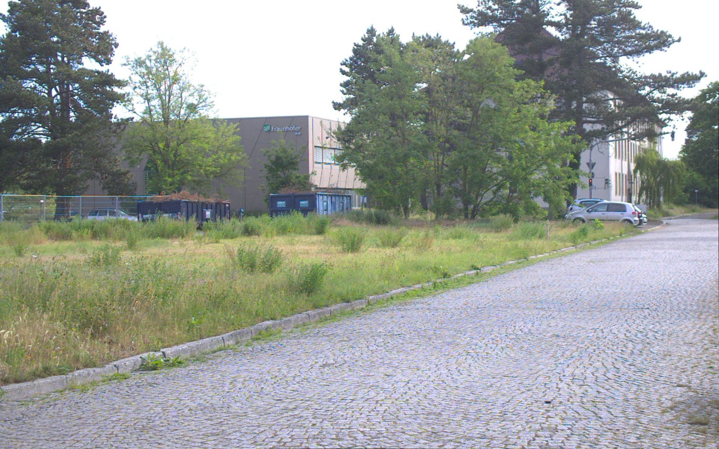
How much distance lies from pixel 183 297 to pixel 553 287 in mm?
8999

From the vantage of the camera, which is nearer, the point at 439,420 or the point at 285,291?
the point at 439,420

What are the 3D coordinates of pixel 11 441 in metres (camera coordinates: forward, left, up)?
(8.59, 2.32, -1.47)

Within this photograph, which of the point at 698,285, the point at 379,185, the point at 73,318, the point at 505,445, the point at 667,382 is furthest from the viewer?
the point at 379,185

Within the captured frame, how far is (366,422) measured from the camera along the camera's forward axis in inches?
355

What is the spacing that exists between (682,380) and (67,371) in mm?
5545

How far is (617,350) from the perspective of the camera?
13374 millimetres

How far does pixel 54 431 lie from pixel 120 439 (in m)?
0.74

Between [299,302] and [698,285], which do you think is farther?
[698,285]

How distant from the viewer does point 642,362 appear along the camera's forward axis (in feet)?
41.1

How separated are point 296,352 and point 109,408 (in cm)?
387

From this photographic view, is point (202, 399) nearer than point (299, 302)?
Yes

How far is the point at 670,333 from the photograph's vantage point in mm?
14933

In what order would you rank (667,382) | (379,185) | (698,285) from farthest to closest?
1. (379,185)
2. (698,285)
3. (667,382)

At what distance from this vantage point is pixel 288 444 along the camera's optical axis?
824 cm

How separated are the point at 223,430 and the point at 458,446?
1680 mm

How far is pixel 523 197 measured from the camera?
67.5 m

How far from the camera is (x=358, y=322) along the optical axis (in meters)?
17.2

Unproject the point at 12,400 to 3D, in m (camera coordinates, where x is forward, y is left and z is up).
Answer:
(10.36, 2.79, -1.45)

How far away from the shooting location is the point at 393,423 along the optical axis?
29.6 ft

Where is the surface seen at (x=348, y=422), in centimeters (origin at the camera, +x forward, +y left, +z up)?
(905, 6, -142)

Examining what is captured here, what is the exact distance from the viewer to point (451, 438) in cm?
838

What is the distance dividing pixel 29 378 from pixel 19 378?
0.12 meters
